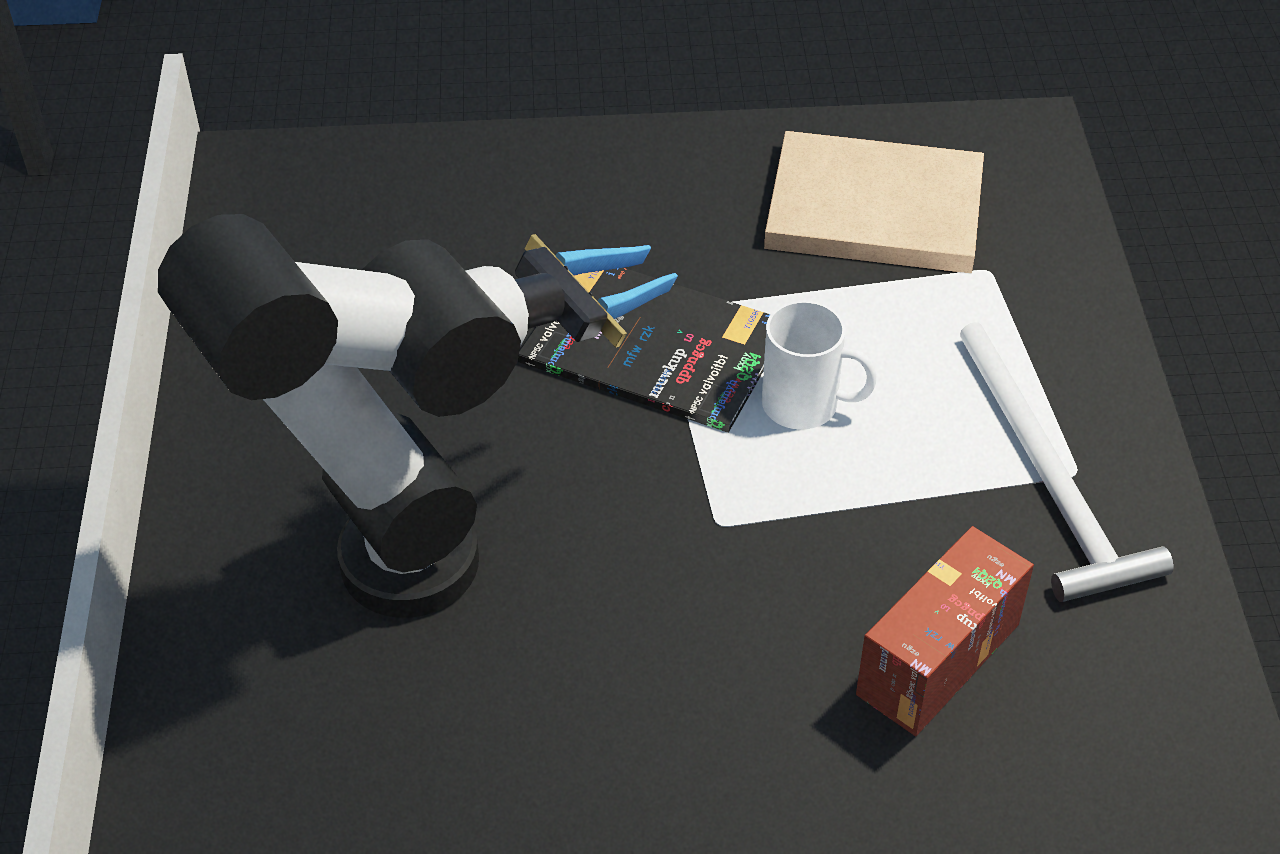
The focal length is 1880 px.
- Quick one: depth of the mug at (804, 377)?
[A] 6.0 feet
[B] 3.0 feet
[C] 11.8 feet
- [A] 6.0 feet
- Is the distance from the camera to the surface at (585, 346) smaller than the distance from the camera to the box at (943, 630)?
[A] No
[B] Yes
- [A] No
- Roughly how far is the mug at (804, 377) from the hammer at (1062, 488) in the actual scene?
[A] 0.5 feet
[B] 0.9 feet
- [B] 0.9 feet
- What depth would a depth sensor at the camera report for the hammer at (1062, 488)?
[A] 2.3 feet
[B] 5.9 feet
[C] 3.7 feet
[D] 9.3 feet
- [B] 5.9 feet
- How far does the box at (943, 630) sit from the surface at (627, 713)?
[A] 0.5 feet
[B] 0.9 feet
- [B] 0.9 feet
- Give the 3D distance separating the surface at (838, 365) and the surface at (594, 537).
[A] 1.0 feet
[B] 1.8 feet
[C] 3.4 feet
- [A] 1.0 feet
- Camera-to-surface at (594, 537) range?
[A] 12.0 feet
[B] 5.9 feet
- [B] 5.9 feet
